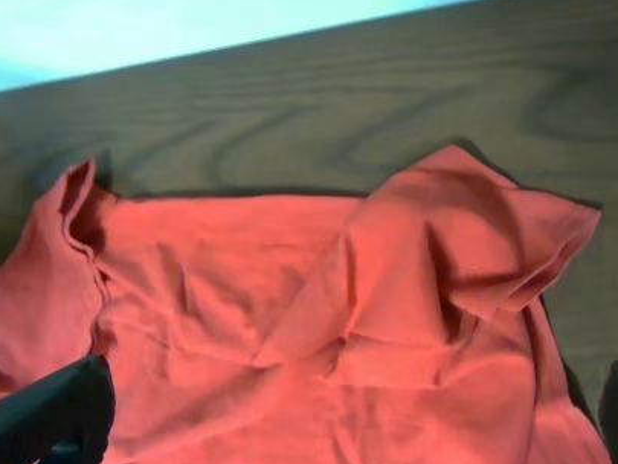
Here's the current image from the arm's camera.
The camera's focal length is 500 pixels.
Seen from the camera, the spot at pixel (267, 31) lies at a depth of 39.1 cm.
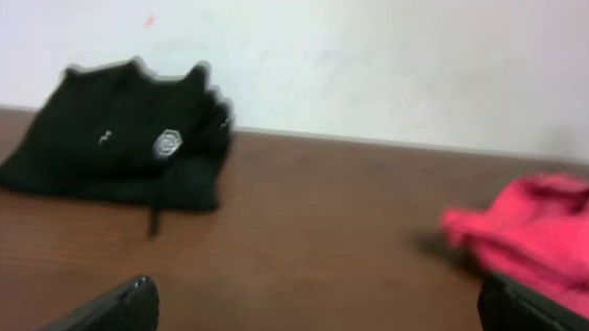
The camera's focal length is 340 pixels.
Seen from the camera, the spot at pixel (125, 127) lies at a depth of 36.3 cm.
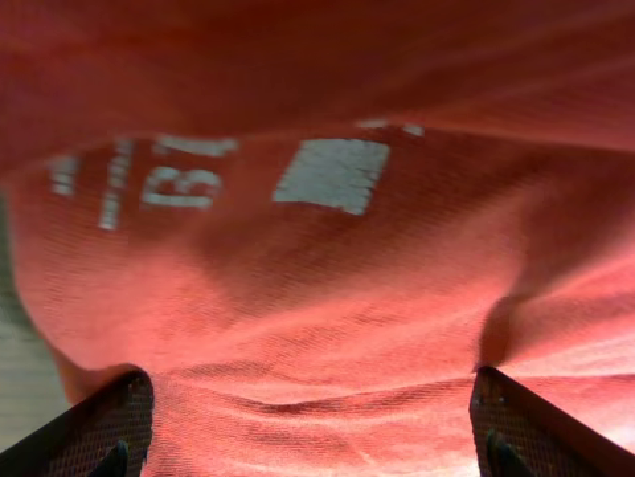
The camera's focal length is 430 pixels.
Seen from the camera, the spot at pixel (135, 23) lies at a depth of 5.3 cm.
